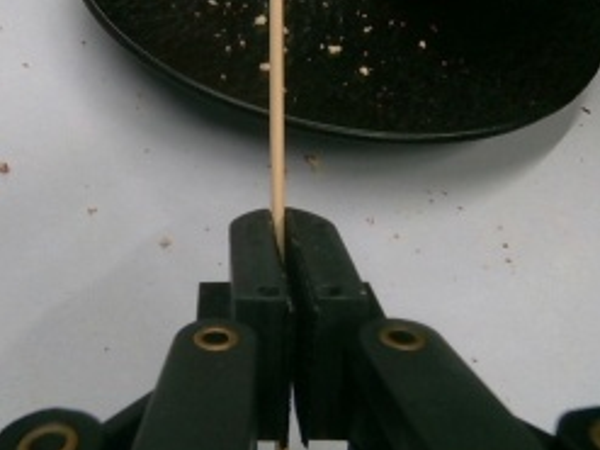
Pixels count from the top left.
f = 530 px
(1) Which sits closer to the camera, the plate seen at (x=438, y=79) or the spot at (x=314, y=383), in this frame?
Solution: the spot at (x=314, y=383)
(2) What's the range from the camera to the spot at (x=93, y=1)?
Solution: 0.166 m
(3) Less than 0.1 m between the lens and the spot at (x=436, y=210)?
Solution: no
